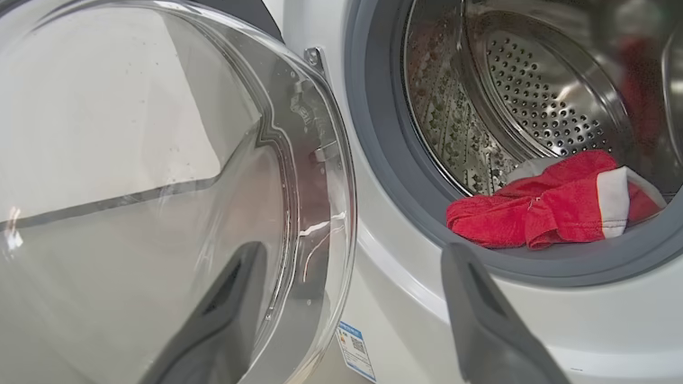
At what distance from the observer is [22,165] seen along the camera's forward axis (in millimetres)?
189

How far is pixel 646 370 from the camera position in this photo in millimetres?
319

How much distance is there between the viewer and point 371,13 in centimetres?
36.5

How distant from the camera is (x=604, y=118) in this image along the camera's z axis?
55.3 centimetres

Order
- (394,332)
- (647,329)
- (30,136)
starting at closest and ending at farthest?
(30,136) < (647,329) < (394,332)

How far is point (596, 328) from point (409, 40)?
30.4 cm

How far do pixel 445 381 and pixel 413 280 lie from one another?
127mm

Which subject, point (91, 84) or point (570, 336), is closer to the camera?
point (91, 84)

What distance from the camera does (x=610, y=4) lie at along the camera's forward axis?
1.581 feet

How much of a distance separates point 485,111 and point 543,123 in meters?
0.079

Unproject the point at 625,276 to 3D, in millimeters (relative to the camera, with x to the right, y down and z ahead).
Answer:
(209, 62, 317)

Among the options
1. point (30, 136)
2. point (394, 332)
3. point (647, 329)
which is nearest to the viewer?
point (30, 136)

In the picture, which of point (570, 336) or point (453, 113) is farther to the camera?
point (453, 113)

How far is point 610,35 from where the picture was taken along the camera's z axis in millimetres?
503

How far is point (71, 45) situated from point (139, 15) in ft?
0.134

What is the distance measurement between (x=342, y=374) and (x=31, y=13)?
2.055ft

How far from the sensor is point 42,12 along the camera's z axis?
0.637 ft

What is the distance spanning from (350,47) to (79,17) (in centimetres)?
23.7

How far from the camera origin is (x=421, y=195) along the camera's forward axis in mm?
433

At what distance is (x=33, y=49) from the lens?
19.1 cm

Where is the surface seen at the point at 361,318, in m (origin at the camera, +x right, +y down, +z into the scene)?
(0.026, 0.164, 0.565)

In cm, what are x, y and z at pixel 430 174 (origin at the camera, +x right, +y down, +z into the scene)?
(9.4, -1.7, 45.5)

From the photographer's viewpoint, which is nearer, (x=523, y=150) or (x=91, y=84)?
(x=91, y=84)
